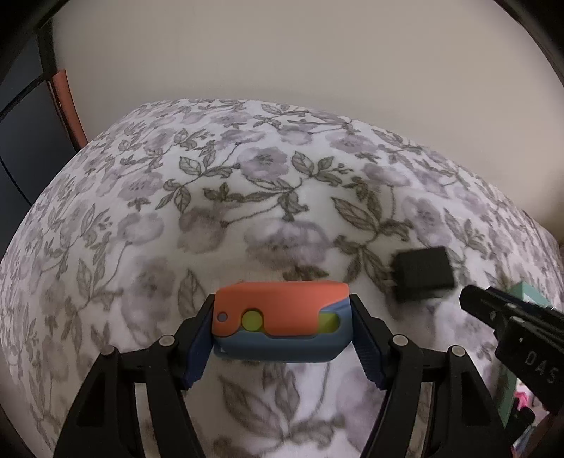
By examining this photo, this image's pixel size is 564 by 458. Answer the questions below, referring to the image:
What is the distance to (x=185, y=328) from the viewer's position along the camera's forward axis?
8.3cm

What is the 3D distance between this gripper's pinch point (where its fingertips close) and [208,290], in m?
0.068

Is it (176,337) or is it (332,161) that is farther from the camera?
(332,161)

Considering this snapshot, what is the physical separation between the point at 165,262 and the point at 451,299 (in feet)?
0.900

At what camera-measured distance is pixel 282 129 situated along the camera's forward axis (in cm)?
30.1

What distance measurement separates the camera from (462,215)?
21.6 cm

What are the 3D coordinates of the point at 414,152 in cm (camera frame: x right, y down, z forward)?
(21.9, -14.7, 28.6)

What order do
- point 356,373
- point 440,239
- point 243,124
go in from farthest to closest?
point 243,124 → point 440,239 → point 356,373

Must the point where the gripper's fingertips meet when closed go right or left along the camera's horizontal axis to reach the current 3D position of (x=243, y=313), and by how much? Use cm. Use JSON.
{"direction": "left", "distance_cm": 1.8}

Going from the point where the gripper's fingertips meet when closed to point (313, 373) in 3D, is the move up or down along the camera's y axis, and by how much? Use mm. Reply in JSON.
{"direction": "down", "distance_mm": 58}

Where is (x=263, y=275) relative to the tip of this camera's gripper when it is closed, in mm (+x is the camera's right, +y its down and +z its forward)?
(-14, -8, 43)

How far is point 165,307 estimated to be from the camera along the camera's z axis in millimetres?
155

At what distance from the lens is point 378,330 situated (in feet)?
0.265

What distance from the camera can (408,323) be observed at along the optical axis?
14.9cm

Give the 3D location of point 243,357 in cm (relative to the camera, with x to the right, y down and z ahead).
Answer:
(-1.9, 5.7, 9.6)

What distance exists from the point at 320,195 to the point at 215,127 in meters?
0.225

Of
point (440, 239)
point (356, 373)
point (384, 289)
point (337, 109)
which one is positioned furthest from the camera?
point (337, 109)

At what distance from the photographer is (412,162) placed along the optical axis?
269 mm

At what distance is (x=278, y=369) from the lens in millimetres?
134

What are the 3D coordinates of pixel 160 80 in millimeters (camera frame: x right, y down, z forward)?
(-342, -459, 413)

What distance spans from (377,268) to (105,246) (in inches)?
11.14

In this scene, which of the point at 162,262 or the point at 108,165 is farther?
the point at 108,165

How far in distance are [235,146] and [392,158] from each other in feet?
0.742

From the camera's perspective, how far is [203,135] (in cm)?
29.6

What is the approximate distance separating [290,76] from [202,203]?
314 millimetres

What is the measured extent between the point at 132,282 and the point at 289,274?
147 mm
